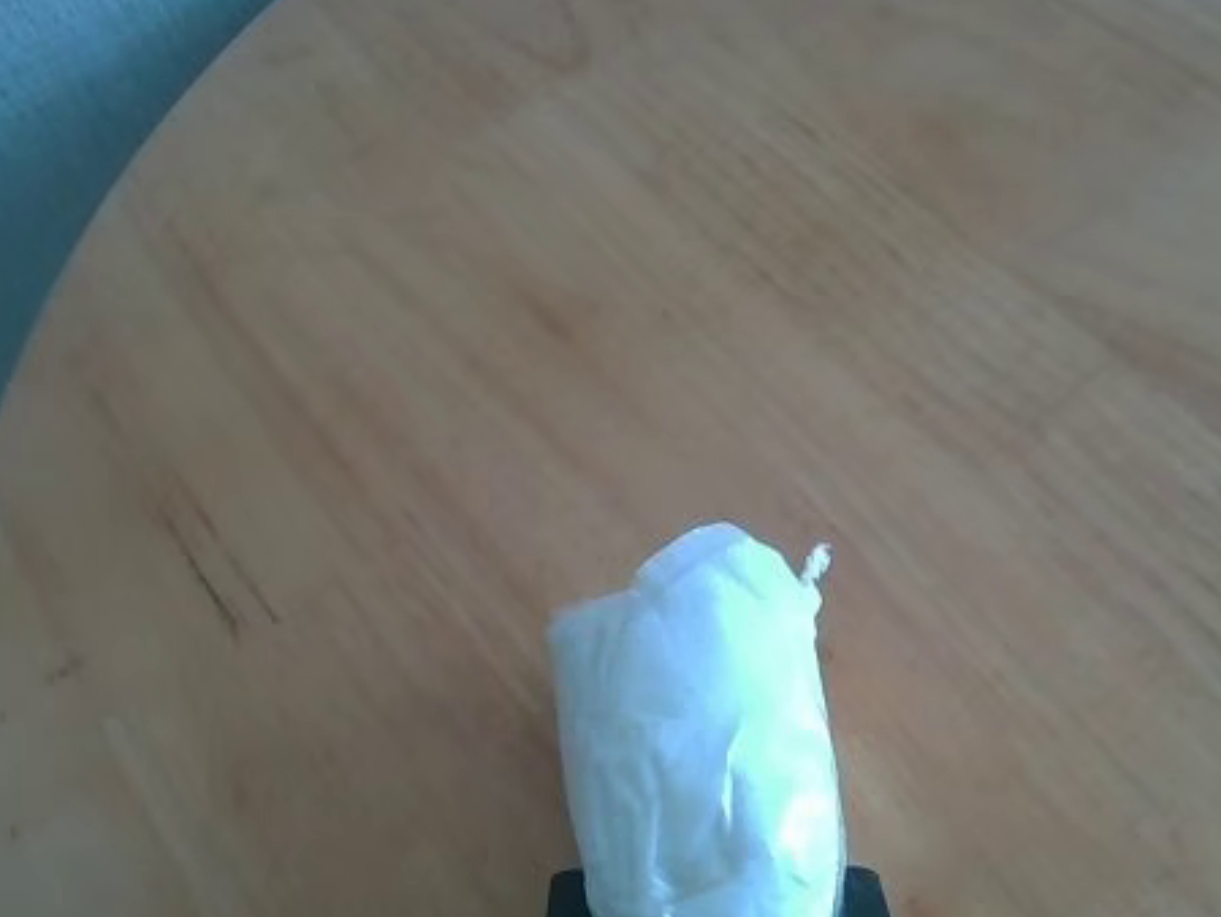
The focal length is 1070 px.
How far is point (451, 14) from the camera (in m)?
0.313
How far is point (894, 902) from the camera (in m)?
0.193
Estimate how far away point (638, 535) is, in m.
0.231
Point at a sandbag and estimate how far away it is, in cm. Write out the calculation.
Pixel: (701, 766)
Opposite edges: (570, 822), (841, 806)
Size in pixels = sqrt((841 - 570)^2 + (822 - 806)^2) = 271 px
Real size ≈ 4.0 cm
Distance = focal length * real size / size in pixels = 1070 * 4.0 / 271 = 15.8 cm
